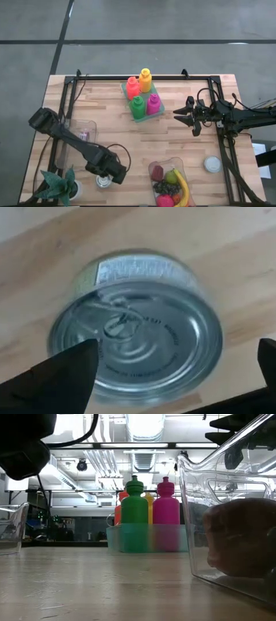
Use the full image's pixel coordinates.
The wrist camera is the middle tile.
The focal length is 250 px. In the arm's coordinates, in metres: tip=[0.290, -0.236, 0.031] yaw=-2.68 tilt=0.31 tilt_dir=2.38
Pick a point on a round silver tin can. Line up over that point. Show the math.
Round silver tin can: at (136, 325)
Going straight down, the gripper lands at: (174, 324)
Offset right in the picture: about -0.019 m
Offset up in the picture: about 0.000 m
Picture right, in the arm's axes = (cos(yaw), sin(yaw)) = (cos(-2.68), sin(-2.68)) = (-0.895, -0.445)
Picture up, in the arm's axes = (-sin(yaw), cos(yaw)) = (0.445, -0.895)
Move = offset right * picture right + offset up * picture up = -0.019 * (-0.895, -0.445) + 0.000 * (0.445, -0.895) = (0.017, 0.008) m
New position = tip + move = (0.290, -0.236) + (0.017, 0.008) = (0.307, -0.228) m
Distance to move = sqrt(0.017^2 + 0.008^2) = 0.019 m
Lined up to begin with (within 0.02 m)? 0.019 < 0.02, so yes
